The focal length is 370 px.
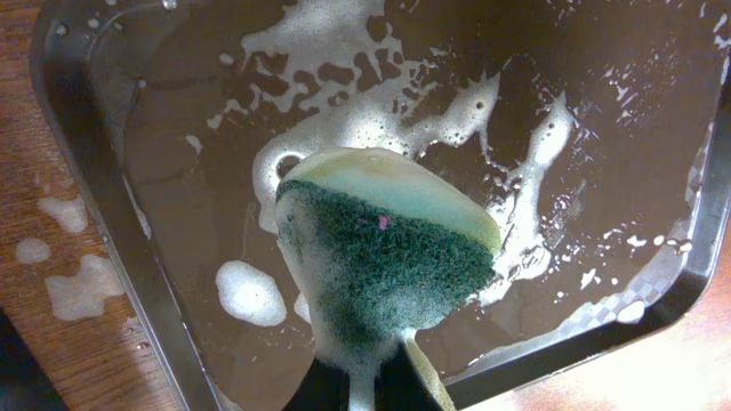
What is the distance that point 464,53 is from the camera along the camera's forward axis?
201 millimetres

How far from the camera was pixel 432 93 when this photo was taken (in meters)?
0.203

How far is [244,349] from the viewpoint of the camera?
223mm

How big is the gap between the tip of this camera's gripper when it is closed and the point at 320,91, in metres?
0.131

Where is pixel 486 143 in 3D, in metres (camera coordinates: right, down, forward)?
(0.072, -0.038, 0.223)

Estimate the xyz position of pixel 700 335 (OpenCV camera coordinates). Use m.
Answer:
(0.333, 0.129, 0.366)

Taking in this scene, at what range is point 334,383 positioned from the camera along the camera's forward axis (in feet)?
0.209

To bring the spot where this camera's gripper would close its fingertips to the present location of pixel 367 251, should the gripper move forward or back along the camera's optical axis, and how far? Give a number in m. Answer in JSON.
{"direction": "back", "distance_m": 0.019}

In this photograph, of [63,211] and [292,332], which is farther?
[292,332]

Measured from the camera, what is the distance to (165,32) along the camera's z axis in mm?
160

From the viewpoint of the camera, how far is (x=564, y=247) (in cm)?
26.9

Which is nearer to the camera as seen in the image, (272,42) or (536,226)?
(272,42)

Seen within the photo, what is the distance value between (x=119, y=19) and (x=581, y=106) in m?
0.254

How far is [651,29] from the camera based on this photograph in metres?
0.230

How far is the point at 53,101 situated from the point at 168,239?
76mm

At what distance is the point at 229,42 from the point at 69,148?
0.264ft

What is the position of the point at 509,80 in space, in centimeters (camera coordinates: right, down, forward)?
(8.3, -7.3, 21.4)

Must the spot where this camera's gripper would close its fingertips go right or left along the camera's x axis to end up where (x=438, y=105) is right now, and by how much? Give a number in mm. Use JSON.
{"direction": "right", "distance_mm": 41}

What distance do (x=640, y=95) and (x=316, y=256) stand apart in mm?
267

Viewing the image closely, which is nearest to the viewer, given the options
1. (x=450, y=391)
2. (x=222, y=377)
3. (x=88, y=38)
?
(x=88, y=38)

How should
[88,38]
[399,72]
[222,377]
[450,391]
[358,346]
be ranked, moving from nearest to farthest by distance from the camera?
[358,346], [88,38], [399,72], [222,377], [450,391]

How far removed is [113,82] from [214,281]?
108mm

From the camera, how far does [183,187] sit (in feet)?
0.600

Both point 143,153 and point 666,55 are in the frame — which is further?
point 666,55

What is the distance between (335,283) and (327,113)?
13.0cm

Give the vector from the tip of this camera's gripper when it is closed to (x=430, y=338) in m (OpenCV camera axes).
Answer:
(0.046, 0.060, 0.167)

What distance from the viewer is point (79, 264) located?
0.600 ft
